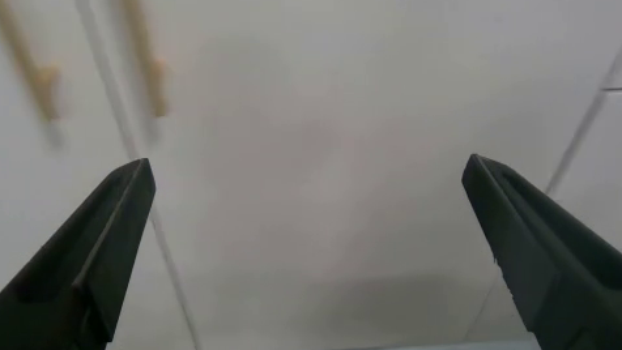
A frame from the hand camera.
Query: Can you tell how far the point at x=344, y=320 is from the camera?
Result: 593mm
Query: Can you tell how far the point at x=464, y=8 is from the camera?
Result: 297mm
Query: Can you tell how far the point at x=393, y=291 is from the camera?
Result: 548mm
